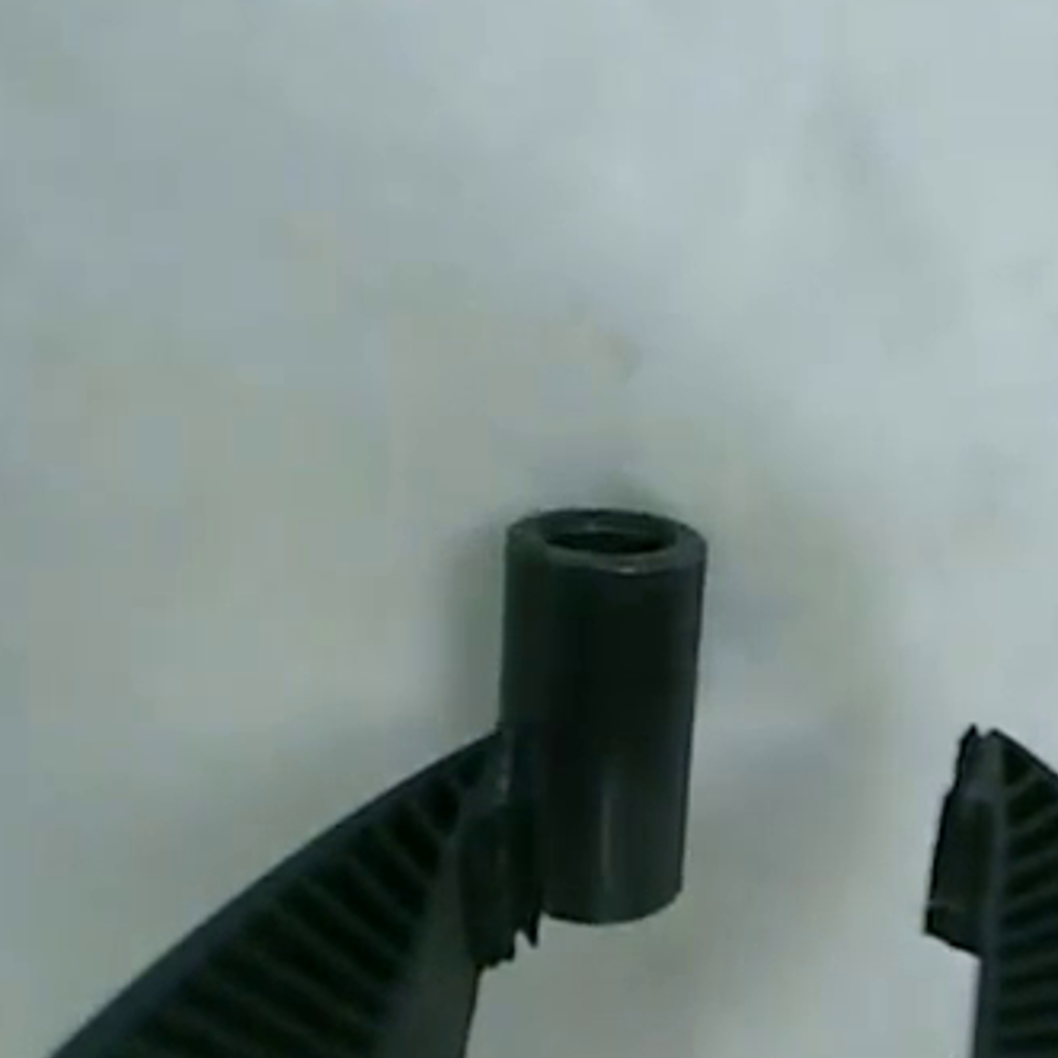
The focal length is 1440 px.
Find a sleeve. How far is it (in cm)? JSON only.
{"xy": [612, 714], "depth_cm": 12.6}
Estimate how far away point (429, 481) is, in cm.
14.6
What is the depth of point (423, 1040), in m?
0.106
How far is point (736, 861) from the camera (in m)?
0.153
